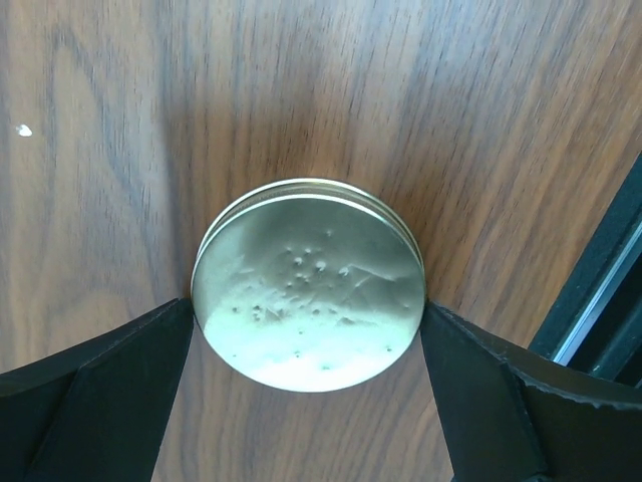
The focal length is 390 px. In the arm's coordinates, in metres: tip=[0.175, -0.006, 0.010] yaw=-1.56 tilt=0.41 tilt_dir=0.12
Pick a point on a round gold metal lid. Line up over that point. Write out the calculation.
Round gold metal lid: at (308, 285)
Spot straight below the gripper: (305, 308)
Gap right in the picture ≈ 0.002 m
Gap up in the picture ≈ 0.019 m
Picture right, in the arm's axes = (cos(yaw), sin(yaw)) = (cos(-1.56), sin(-1.56)) = (0.011, -1.000)
Picture up, in the arm's axes = (-sin(yaw), cos(yaw)) = (1.000, 0.011)
Move = gap right × picture right + gap up × picture up = 0.002 × (0.011, -1.000) + 0.019 × (1.000, 0.011) = (0.019, -0.002) m
Target = tip + move = (0.175, -0.006) + (0.019, -0.002) = (0.194, -0.008) m
Distance to move = √(0.019² + (-0.002)²) = 0.019 m
Lined up already (within 0.02 m)? 0.019 < 0.02, so yes
